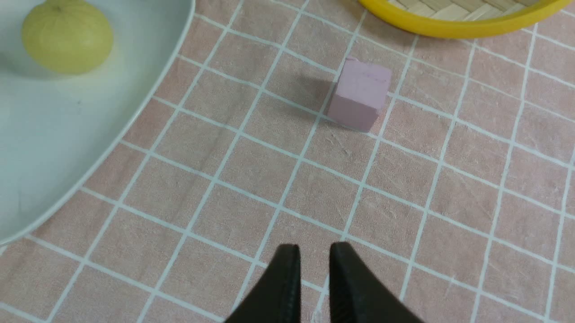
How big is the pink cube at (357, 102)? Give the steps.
Real span ≈ 4.7 cm
Opposite edges: (349, 127), (370, 64)
Span in the image = √((370 - 349)² + (127 - 64)²) = 66 px
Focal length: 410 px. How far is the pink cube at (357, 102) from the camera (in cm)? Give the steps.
Distance from the camera = focal length · real span / span in the image = 410 · 4.7 / 66 = 29.2 cm
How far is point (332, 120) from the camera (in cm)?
30.7
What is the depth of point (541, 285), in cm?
27.8
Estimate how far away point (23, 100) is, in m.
0.283
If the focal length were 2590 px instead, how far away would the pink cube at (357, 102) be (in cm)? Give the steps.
Distance from the camera = focal length · real span / span in the image = 2590 · 4.7 / 66 = 184.4 cm
